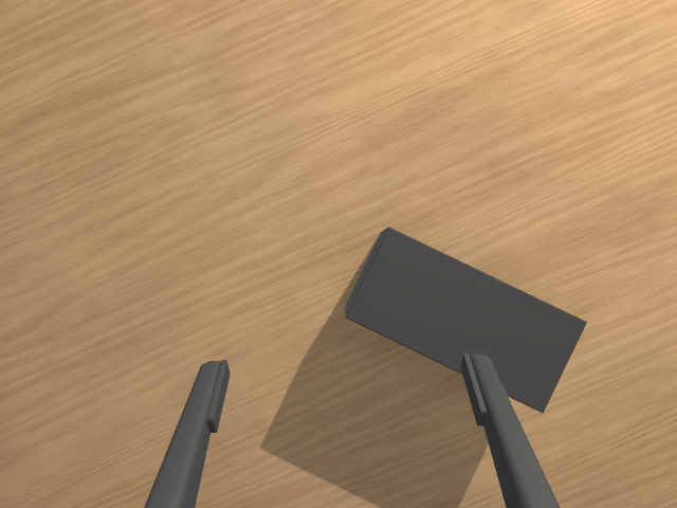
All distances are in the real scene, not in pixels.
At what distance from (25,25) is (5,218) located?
5.69 inches

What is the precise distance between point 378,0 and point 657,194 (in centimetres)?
25.0

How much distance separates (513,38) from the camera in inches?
13.58

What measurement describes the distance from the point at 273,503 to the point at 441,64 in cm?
34.7

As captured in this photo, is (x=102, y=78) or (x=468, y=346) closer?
(x=468, y=346)

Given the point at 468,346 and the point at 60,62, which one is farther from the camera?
the point at 60,62

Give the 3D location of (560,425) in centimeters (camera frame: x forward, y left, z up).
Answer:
(34.3, -16.2, -12.6)

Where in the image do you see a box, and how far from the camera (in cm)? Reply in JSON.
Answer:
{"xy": [463, 316], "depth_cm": 27.9}

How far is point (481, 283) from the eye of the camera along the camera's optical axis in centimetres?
27.9

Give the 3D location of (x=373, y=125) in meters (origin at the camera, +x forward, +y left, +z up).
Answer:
(0.346, -0.026, 0.095)

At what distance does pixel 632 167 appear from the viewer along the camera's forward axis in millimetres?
343

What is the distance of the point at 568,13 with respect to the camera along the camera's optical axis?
1.131ft

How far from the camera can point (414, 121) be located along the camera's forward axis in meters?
0.346

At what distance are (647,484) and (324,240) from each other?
0.296 m

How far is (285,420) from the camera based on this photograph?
1.133 ft

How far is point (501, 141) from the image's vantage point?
1.131ft

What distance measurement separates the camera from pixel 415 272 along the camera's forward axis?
279mm
